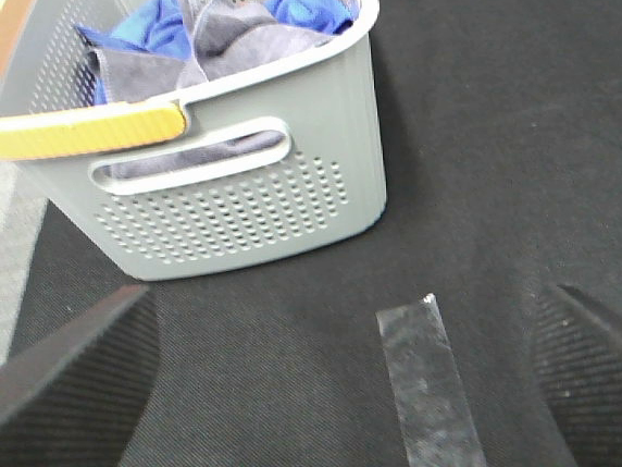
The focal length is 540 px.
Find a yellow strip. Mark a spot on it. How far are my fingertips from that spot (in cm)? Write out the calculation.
Where the fingertips would meet: at (345, 323), depth ≈ 12.1 cm
Yellow strip: at (92, 131), depth ≈ 28.9 cm
Ahead = object depth - fingertip depth = 28.9 - 12.1 = 16.8 cm
Right of the fingertips ≈ -13.5 cm
Down from the fingertips ≈ -5.9 cm
Distance = sqrt(ahead^2 + right^2 + down^2) = sqrt(16.8^2 + (-13.5)^2 + (-5.9)^2) = 22.3 cm
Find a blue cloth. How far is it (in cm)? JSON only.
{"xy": [310, 4], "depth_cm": 50.8}
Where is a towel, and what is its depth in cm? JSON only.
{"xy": [234, 33], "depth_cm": 45.8}
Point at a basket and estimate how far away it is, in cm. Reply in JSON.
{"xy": [262, 216], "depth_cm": 38.1}
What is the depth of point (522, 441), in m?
0.325
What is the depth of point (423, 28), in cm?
60.9
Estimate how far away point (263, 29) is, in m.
0.454
